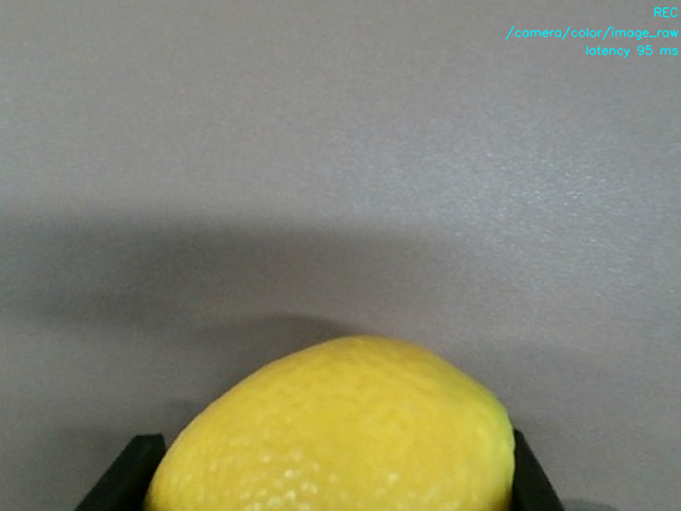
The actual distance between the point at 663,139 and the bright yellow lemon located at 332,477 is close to 5 inches.
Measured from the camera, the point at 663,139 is 7 inches away.
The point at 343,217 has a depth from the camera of 7 inches.
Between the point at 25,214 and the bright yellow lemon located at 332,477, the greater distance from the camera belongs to the point at 25,214.
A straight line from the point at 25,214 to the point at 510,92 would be 6 inches long.
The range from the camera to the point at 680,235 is 7 inches.
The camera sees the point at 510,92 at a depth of 7 inches.
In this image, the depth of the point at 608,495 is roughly 7 inches.
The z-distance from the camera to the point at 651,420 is 7 inches.
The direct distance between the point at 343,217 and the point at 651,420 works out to 4 inches.
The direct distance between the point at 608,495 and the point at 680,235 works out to 3 inches.
